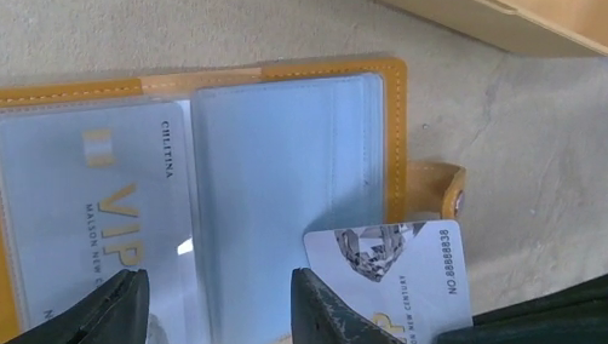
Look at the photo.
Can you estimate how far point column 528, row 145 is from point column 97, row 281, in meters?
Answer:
0.197
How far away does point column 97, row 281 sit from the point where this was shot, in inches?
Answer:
6.1
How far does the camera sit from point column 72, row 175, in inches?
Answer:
5.8
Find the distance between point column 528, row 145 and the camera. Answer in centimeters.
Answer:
25.0
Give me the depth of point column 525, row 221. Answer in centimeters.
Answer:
25.9
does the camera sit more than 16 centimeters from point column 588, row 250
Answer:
Yes.
